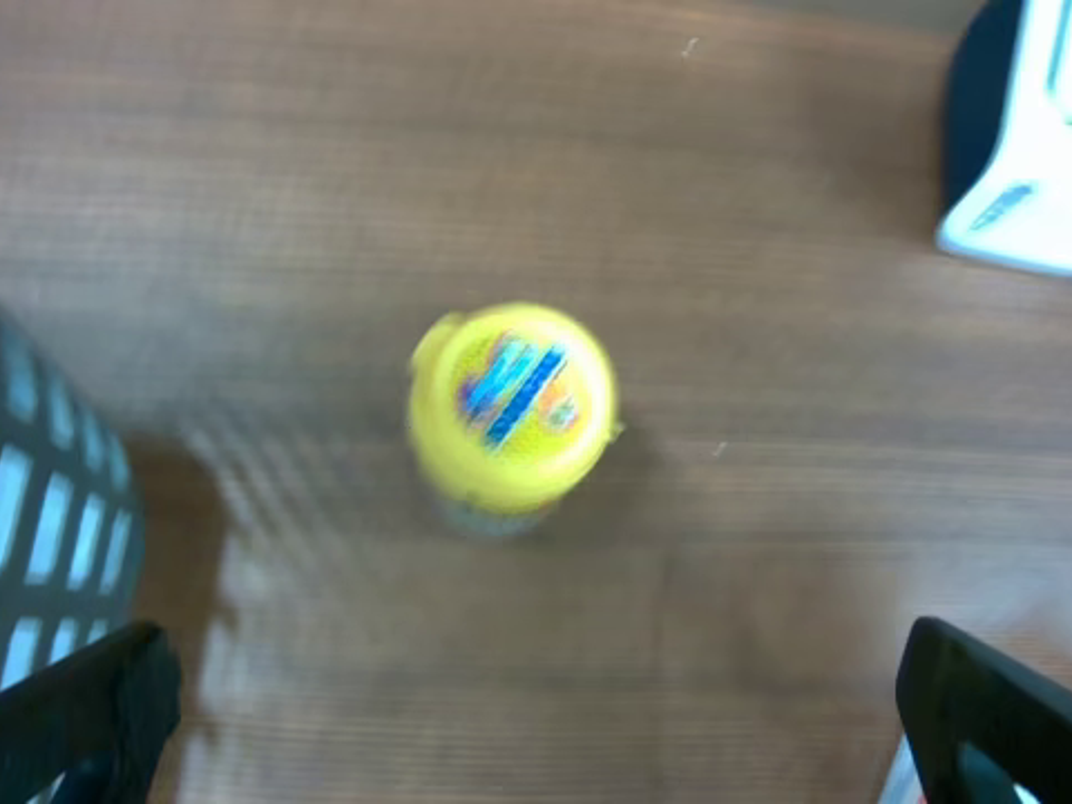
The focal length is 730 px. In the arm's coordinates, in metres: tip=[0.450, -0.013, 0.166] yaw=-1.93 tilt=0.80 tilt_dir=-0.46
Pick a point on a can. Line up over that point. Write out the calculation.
Can: pixel (517, 427)
Spot straight below the gripper: (481, 658)
Gap right in the picture ≈ 0.004 m
Gap up in the picture ≈ 0.057 m
Picture right, in the arm's axes = (cos(yaw), sin(yaw)) = (cos(-1.93), sin(-1.93)) = (-0.352, -0.936)
Picture up, in the arm's axes = (-sin(yaw), cos(yaw)) = (0.936, -0.352)
Move = gap right × picture right + gap up × picture up = 0.004 × (-0.352, -0.936) + 0.057 × (0.936, -0.352) = (0.052, -0.024) m
Goal = tip + move = (0.450, -0.013) + (0.052, -0.024) = (0.502, -0.037) m
Distance to move = √(0.052² + (-0.024)²) = 0.057 m
Lined up already (within 0.02 m)? 0.057 ≥ 0.02, so no
